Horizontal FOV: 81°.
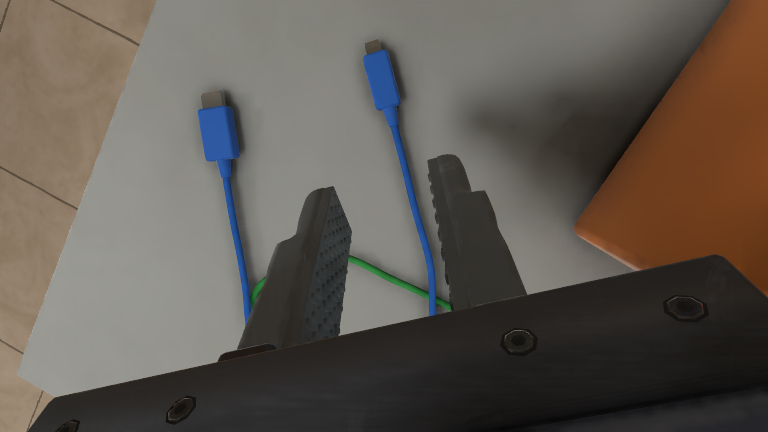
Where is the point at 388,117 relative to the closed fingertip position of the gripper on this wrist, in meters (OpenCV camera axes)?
(0.001, -0.047, 0.088)

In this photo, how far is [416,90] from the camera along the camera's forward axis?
24.7 centimetres

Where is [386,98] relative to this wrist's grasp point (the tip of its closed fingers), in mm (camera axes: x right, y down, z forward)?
(0, -56, 85)

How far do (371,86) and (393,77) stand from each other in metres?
0.013

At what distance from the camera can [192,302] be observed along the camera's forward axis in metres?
0.281

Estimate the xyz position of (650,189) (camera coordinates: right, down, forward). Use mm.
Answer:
(107, -11, 181)

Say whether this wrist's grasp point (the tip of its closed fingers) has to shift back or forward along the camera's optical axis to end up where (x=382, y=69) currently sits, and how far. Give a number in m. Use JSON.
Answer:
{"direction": "forward", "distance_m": 0.084}

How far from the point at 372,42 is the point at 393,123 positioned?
0.147 feet

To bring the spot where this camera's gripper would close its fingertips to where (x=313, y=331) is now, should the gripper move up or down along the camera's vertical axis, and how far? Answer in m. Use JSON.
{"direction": "down", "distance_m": 0.033}

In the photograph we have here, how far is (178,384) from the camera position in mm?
72

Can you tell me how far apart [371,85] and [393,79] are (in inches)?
0.48

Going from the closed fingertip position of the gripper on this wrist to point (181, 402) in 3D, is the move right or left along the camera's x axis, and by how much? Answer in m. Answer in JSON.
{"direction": "left", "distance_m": 0.032}

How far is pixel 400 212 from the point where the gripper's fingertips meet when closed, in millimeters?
101

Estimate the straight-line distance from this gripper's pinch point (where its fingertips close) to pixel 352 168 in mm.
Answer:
105

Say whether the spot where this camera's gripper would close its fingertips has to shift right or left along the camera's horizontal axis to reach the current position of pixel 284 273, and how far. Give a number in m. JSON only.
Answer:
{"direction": "left", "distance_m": 0.027}

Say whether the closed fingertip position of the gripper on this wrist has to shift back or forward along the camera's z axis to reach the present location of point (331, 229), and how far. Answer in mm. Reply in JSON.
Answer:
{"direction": "back", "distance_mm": 18}

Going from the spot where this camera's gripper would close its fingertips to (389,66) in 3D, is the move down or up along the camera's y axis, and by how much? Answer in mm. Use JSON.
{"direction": "up", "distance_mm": 73}

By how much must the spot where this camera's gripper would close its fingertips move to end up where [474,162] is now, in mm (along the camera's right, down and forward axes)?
(48, -23, 92)

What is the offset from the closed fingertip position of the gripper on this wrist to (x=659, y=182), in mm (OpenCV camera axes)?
(107, -7, 22)

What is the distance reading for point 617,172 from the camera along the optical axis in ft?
0.740
